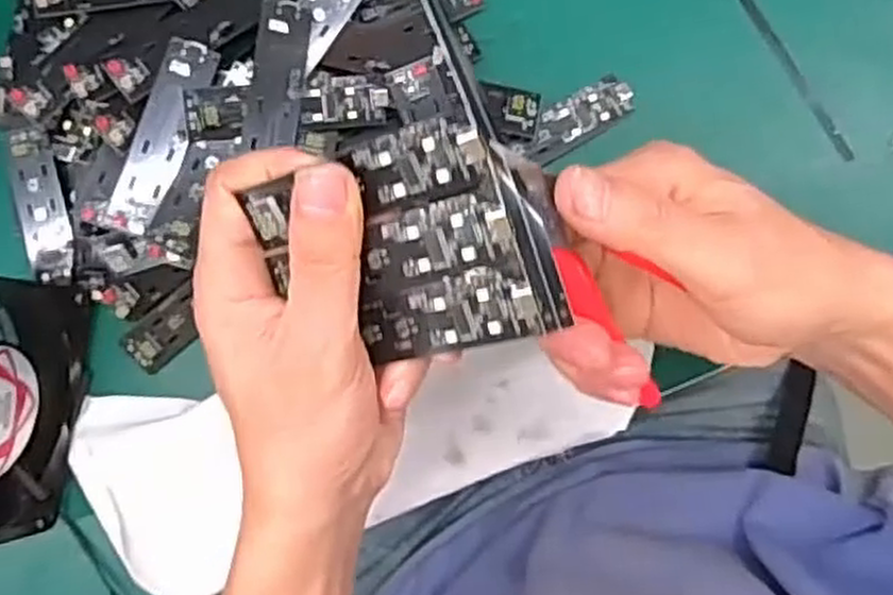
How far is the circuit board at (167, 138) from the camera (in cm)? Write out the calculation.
Opposite edges: (198, 41), (124, 234)
True size ≈ 9.4 cm
Apparent size = √((198 − 124)² + (234 − 41)²) = 207 px
Focal length ≈ 840 px
Distance = focal length × true size ÷ apparent size = 840 × 9.4 ÷ 207 = 38.1 cm
